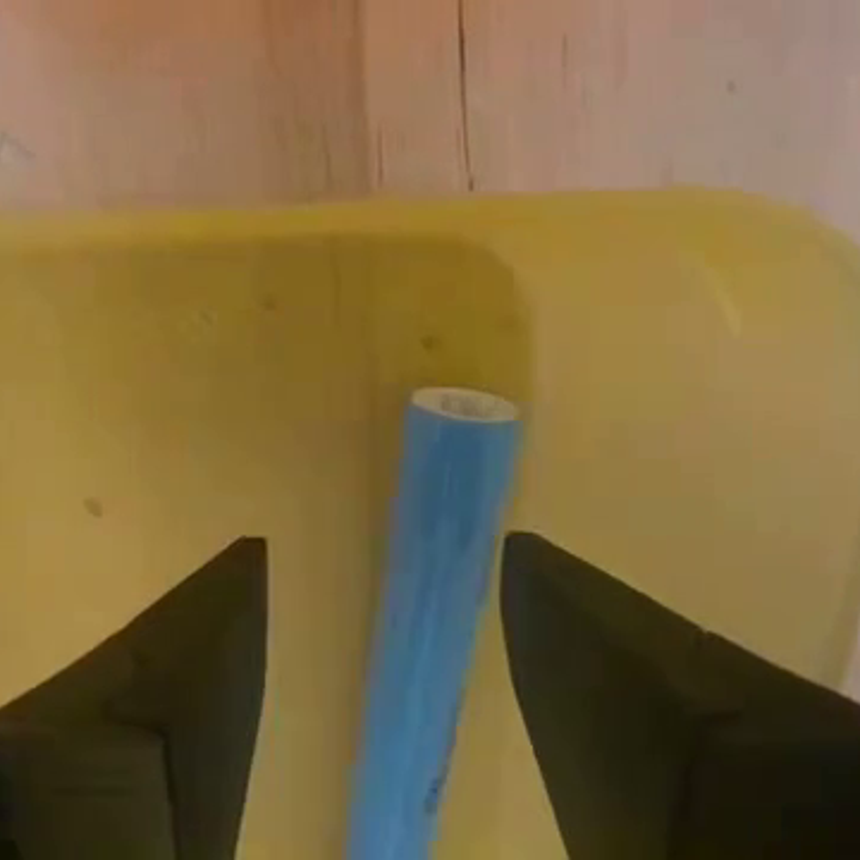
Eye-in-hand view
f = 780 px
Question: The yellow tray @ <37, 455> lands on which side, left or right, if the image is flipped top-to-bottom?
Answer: Left

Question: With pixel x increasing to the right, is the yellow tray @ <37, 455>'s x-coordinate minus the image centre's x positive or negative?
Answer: Negative

